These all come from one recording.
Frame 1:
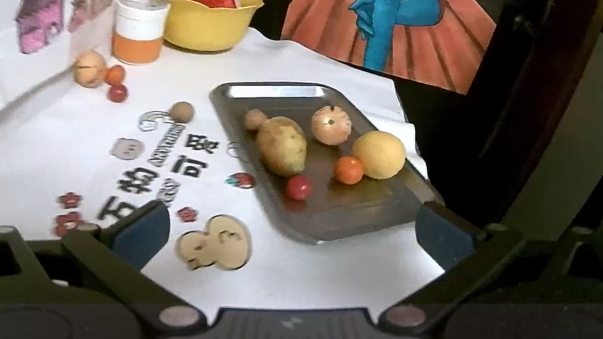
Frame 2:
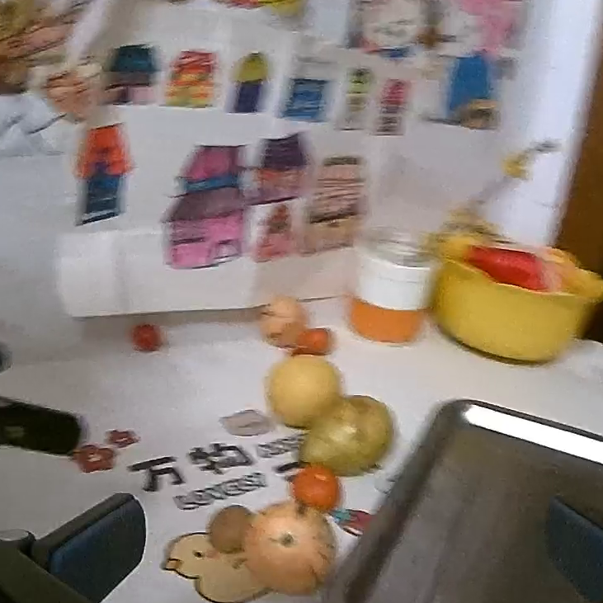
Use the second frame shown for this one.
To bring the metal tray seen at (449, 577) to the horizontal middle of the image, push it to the left.
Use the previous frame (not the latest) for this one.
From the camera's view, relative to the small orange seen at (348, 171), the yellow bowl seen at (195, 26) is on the left.
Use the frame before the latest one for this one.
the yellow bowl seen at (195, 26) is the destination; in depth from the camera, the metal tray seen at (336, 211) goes farther
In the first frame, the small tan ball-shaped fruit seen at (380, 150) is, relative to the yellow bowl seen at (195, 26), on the right.
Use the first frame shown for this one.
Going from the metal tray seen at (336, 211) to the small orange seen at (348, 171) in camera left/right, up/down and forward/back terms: 1.7 cm to the right, 3.5 cm up and 4.0 cm forward.
